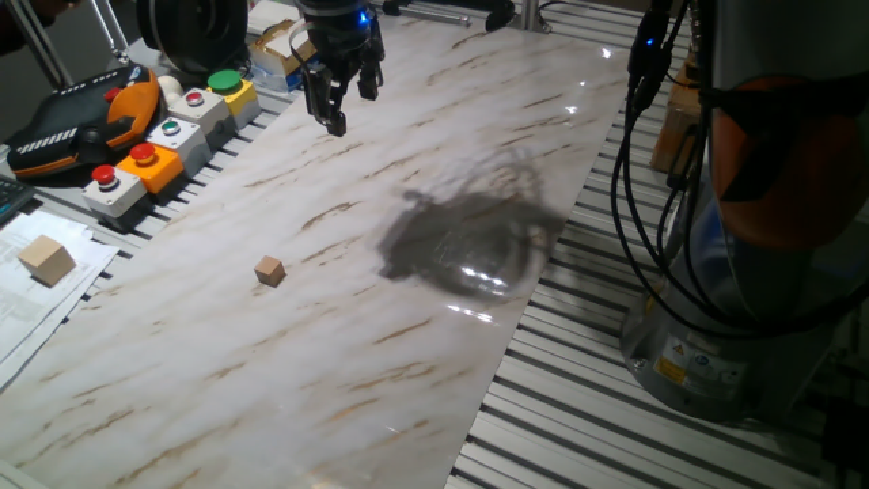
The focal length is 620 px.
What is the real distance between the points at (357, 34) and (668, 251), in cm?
44.2
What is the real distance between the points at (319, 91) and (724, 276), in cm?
50.1
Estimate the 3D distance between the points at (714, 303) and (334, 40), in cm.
51.5
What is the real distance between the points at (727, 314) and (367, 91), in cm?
53.6
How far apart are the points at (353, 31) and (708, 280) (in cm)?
48.5
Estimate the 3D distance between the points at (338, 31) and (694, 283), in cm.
48.8
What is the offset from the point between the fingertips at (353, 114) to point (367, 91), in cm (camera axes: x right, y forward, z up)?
1.6, 1.9, 3.6
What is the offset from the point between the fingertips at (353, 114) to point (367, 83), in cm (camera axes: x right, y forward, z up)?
1.8, 0.8, 4.4
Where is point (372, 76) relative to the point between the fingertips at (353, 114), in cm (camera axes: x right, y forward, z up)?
2.6, -0.5, 5.0
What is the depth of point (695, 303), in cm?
68.0
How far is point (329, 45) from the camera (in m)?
0.73
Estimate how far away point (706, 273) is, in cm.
67.4
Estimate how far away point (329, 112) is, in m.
0.77
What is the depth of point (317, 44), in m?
0.74
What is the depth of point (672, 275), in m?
0.71
